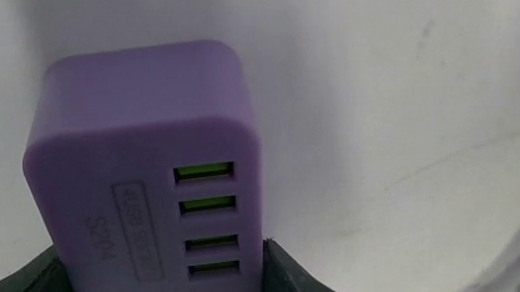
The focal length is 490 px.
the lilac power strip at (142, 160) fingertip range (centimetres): 6.1
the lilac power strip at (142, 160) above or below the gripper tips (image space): above
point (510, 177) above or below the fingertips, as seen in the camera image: above
